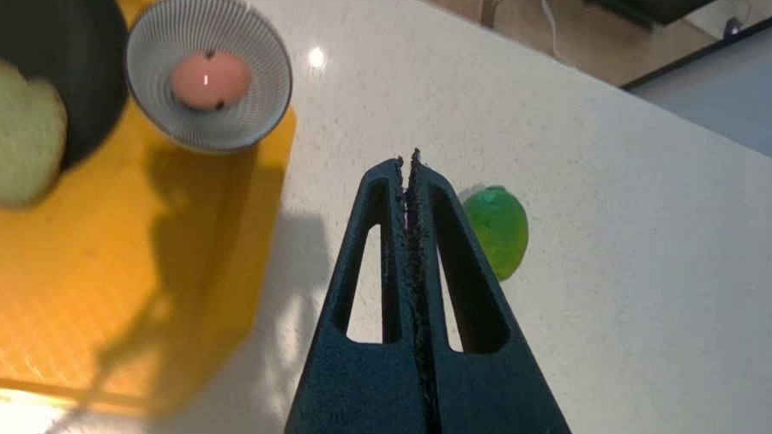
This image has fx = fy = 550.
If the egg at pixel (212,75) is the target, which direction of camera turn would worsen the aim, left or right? right
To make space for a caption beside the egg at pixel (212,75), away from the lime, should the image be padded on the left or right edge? left
